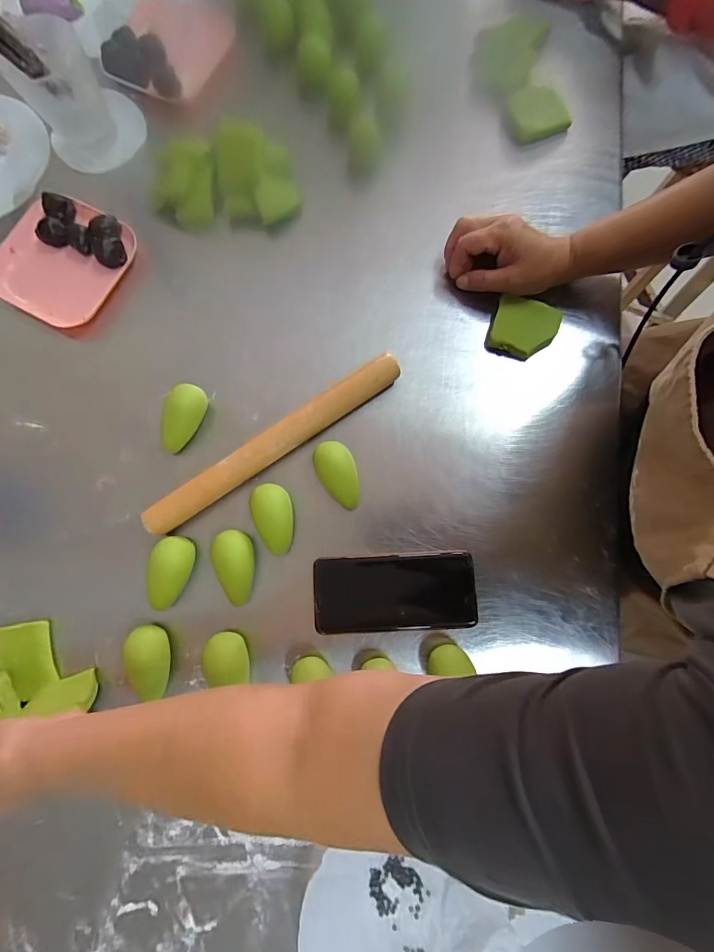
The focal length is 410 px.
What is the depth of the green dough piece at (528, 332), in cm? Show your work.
Opposite edges: (491, 318), (554, 338)
True span across the view ≈ 7.2 cm
Apparent span = √((554 − 491)² + (338 − 318)²) = 66 px
Distance = focal length × true span ÷ apparent span = 410 × 7.2 ÷ 66 = 44.7 cm
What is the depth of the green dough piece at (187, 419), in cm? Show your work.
Opposite edges: (196, 385), (164, 449)
True span across the view ≈ 7.5 cm
Apparent span = √((196 − 164)² + (449 − 385)²) = 72 px
Distance = focal length × true span ÷ apparent span = 410 × 7.5 ÷ 72 = 42.7 cm
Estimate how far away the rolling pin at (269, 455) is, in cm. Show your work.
Opposite edges: (145, 530), (398, 362)
True span across the view ≈ 31.7 cm
Apparent span = √((398 − 145)² + (530 − 362)²) = 304 px
Distance = focal length × true span ÷ apparent span = 410 × 31.7 ÷ 304 = 42.8 cm
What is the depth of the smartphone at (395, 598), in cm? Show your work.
Opposite edges: (313, 597), (476, 590)
True span across the view ≈ 16.3 cm
Apparent span = √((476 − 313)² + (597 − 590)²) = 163 px
Distance = focal length × true span ÷ apparent span = 410 × 16.3 ÷ 163 = 41.0 cm
